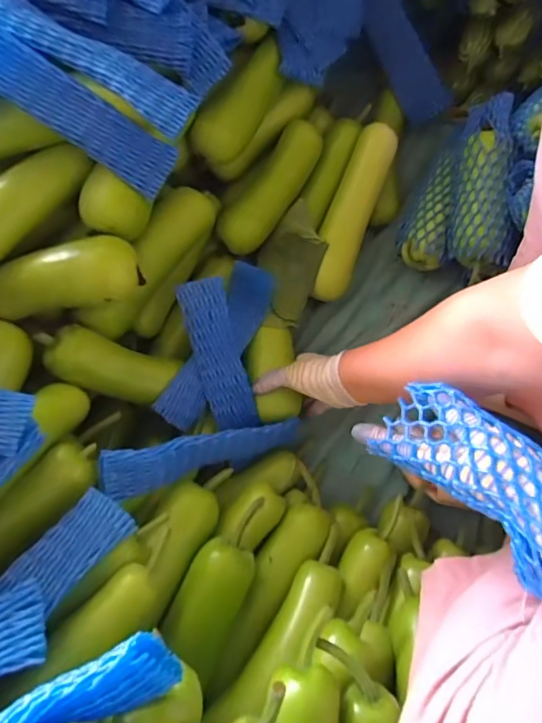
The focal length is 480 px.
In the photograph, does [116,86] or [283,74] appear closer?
[116,86]

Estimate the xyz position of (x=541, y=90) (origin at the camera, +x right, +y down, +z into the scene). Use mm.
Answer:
(327, -328, 564)

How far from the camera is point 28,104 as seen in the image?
456 mm

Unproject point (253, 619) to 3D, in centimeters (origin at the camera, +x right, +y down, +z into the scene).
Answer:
(-1.8, 26.7, 51.1)

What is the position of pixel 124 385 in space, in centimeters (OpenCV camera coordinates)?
(-16.7, 2.7, 56.3)

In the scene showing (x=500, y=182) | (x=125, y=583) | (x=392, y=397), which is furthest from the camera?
(x=500, y=182)

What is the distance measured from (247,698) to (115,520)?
0.715 ft

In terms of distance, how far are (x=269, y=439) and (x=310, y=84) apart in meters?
0.467

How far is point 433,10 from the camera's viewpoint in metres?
0.634

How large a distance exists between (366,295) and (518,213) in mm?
221

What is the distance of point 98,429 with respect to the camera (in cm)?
56.0

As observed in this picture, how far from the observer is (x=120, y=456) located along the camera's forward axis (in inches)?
19.70

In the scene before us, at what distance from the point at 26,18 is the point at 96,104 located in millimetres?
91

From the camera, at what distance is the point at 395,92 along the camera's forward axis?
696mm

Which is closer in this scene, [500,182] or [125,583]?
[125,583]

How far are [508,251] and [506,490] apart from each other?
0.351 meters

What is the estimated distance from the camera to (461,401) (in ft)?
1.242

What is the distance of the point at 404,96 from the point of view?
0.693 metres

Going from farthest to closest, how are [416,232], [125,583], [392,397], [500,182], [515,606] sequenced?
[416,232] → [500,182] → [392,397] → [125,583] → [515,606]

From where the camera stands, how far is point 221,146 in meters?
0.598

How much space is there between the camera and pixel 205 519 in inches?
20.59

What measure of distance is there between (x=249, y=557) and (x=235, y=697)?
0.406ft

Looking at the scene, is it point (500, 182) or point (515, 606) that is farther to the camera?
point (500, 182)
